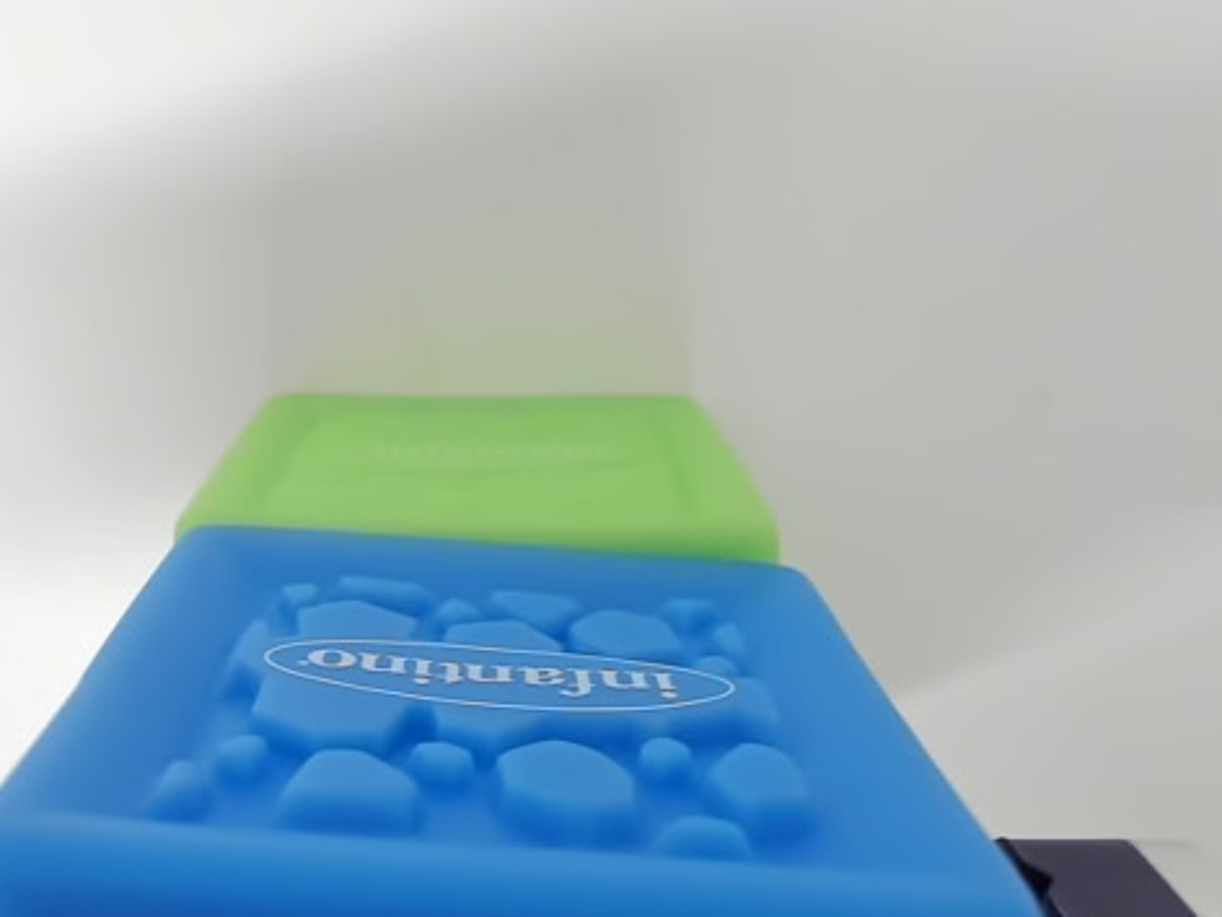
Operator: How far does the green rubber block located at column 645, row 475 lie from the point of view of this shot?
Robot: About 13.5 centimeters from the camera.
